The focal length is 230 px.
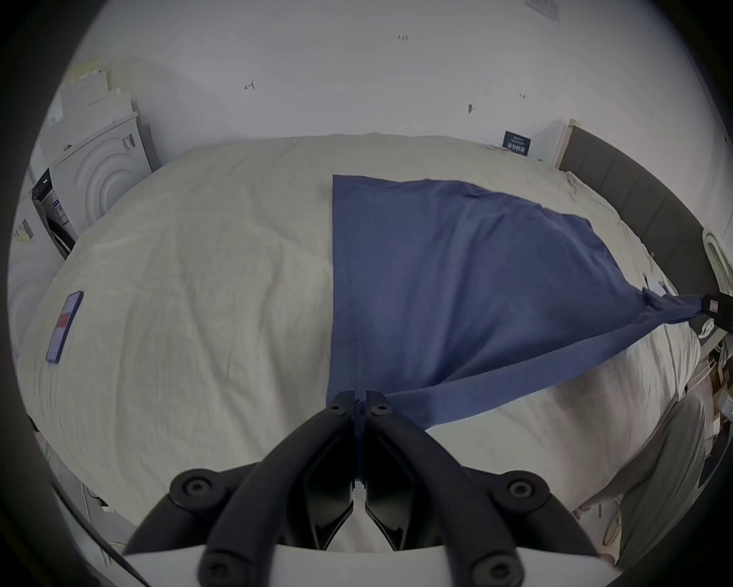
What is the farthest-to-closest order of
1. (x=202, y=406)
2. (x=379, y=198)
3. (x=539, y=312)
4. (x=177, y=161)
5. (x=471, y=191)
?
1. (x=177, y=161)
2. (x=471, y=191)
3. (x=379, y=198)
4. (x=539, y=312)
5. (x=202, y=406)

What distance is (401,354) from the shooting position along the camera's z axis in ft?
0.670

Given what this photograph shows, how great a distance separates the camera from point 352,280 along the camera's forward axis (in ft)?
0.859

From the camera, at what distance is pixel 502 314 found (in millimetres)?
233

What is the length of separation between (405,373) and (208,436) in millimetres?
192

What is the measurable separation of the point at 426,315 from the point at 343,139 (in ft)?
2.528

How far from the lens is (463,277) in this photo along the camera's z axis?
0.262 metres

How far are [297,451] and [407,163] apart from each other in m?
0.642

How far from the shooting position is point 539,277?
0.273 metres

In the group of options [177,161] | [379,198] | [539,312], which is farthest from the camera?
[177,161]

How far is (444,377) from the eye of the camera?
0.187 metres

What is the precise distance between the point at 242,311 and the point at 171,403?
5.18 inches

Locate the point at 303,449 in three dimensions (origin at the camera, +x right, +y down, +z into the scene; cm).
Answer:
(-2.0, 5.1, 6.2)

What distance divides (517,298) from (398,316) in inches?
6.16

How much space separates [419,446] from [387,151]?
0.732 m

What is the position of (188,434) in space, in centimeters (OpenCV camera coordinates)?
(-16.5, 13.2, 14.6)

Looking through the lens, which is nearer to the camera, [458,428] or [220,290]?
[458,428]

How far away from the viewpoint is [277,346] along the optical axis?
214 mm

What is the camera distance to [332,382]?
0.193 meters

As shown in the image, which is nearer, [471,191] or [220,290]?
[220,290]

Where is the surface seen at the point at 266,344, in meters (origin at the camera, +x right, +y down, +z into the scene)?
(-0.100, 0.052, 0.214)

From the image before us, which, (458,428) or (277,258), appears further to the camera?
(277,258)

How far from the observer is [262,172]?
480 mm
